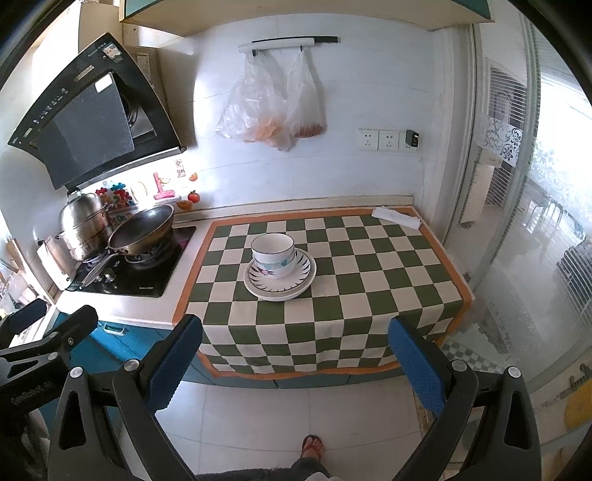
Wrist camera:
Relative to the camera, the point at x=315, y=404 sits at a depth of 101.1 centimeters.
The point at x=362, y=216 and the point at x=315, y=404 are 97.8 centimeters apart.
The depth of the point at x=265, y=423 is 94.1 centimeters.
